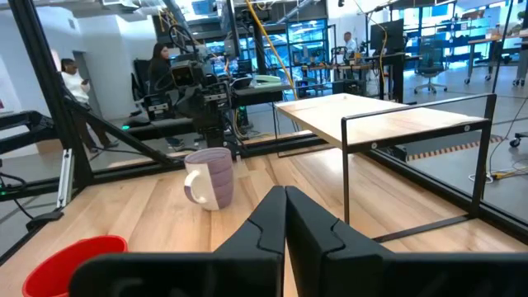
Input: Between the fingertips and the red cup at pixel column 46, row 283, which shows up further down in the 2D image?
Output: The red cup at pixel column 46, row 283
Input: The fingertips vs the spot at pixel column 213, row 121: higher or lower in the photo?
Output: Lower
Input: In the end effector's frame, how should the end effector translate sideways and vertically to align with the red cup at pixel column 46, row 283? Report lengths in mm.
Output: Left: 222 mm, then down: 159 mm
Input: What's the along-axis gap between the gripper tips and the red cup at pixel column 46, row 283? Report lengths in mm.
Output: About 102 mm
